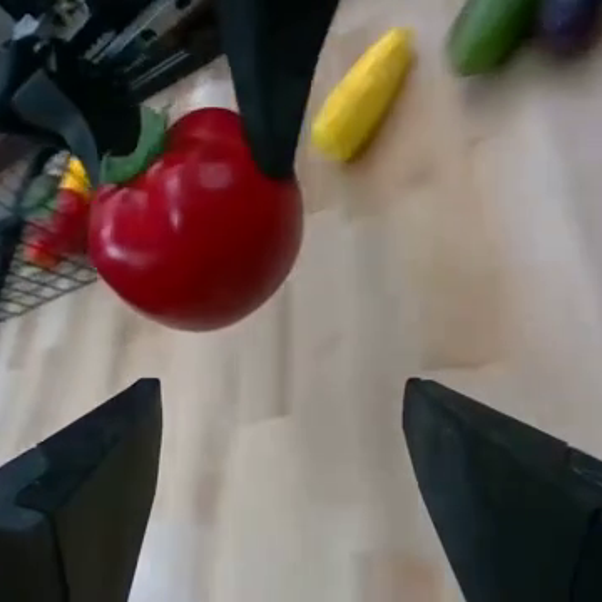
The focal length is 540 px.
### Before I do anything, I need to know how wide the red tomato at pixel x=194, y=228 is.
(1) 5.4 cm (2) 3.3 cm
(1)

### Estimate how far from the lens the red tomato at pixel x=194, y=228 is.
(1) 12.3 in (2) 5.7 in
(2)

